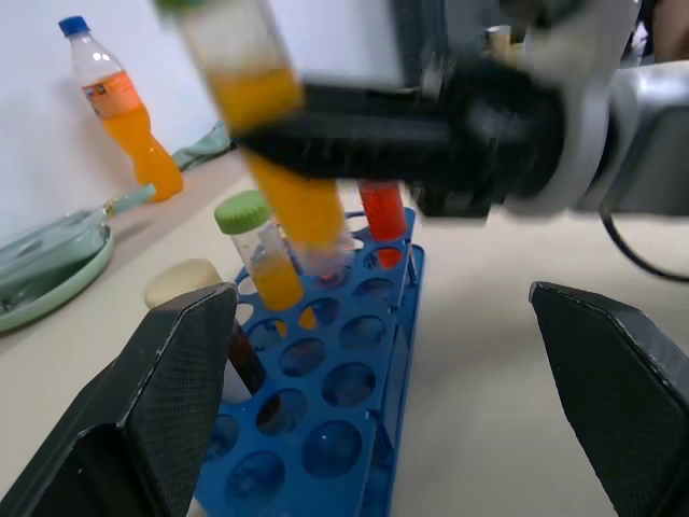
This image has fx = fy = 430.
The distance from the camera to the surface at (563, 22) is 5.1 inches.
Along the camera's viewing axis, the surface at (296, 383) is 8.8 inches out.
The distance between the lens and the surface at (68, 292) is 18.3 inches.
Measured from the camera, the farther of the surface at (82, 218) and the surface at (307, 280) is the surface at (82, 218).
